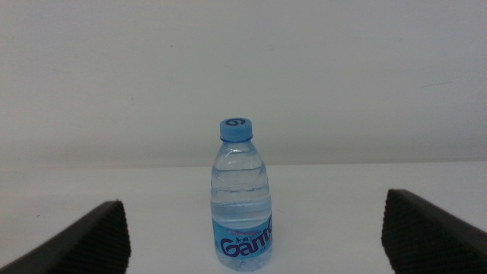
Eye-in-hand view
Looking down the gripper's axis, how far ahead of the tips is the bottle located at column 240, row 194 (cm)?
Roughly 19.3 cm ahead of the tips.
